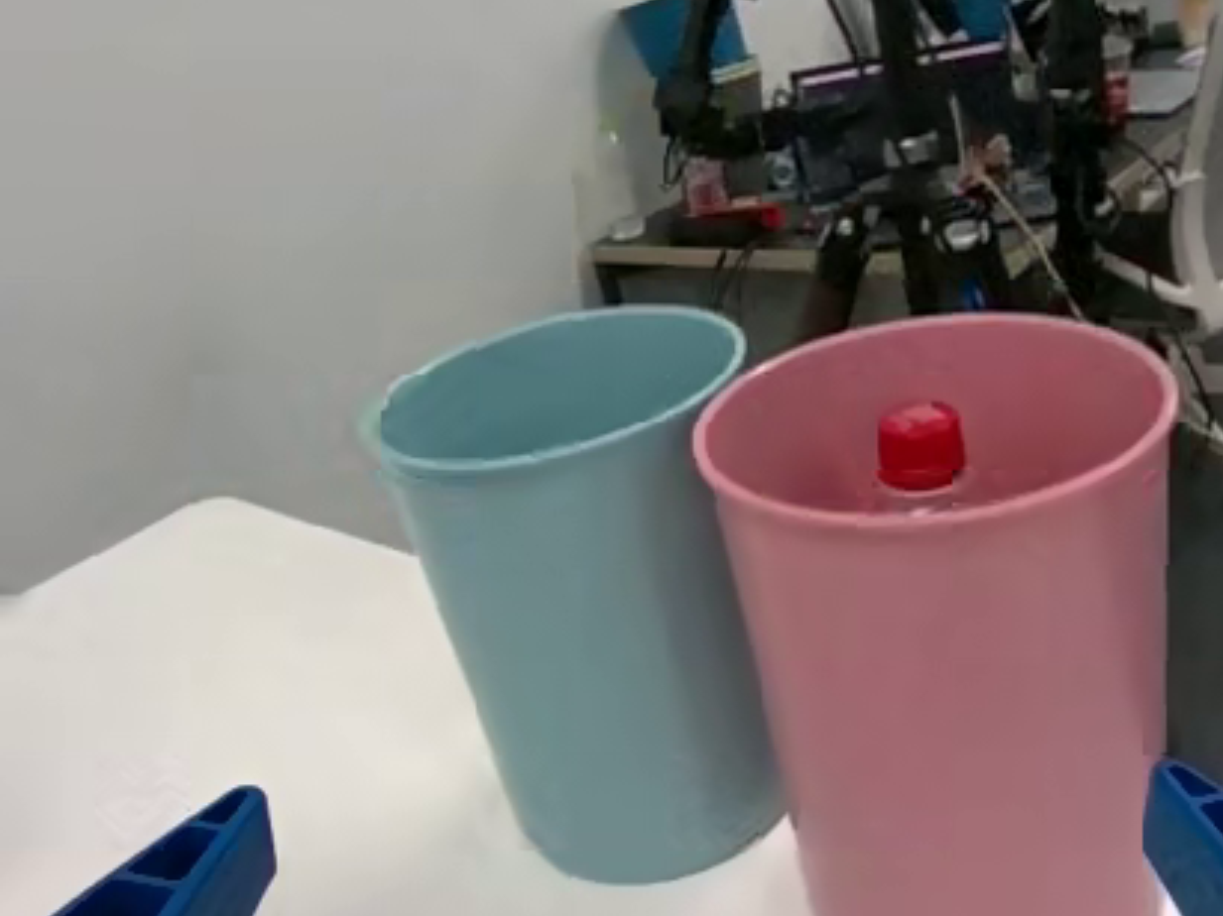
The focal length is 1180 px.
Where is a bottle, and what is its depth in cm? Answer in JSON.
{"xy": [920, 459], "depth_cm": 39.6}
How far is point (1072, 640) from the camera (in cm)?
36.0
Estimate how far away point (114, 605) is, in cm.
88.2
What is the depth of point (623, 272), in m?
2.102
